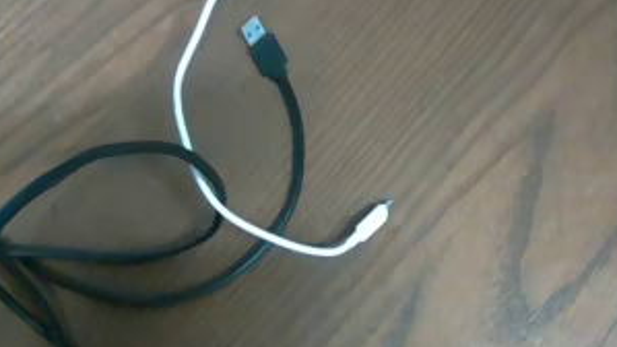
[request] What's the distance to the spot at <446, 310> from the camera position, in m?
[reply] Roughly 0.294 m from the viewpoint.
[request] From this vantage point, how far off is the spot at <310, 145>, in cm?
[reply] Roughly 33.2 cm from the viewpoint.
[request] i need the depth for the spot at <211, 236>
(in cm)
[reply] I'd estimate 31.6 cm.
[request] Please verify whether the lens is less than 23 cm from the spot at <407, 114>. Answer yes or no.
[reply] No
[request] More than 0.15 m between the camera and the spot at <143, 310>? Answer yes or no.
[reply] Yes
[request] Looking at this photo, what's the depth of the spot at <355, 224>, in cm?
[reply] 31.4 cm from the camera.
